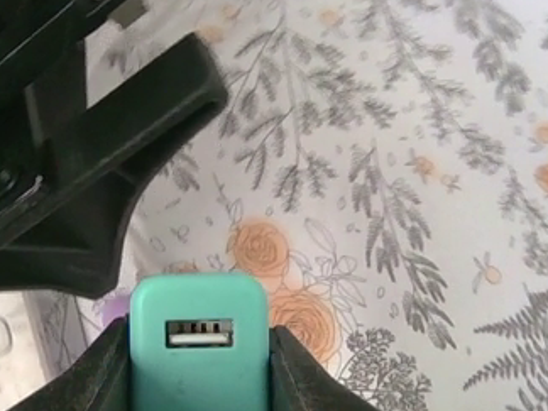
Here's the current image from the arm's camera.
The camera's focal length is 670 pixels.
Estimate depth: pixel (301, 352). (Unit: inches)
Around 5 inches.
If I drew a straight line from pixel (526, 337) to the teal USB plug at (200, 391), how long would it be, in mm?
Around 251 millimetres.
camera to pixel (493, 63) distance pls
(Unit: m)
Around 0.38 metres.
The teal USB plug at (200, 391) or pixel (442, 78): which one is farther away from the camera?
Pixel (442, 78).
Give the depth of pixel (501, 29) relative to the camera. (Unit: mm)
Around 393 millimetres.
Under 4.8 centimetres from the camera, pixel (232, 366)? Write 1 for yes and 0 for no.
0
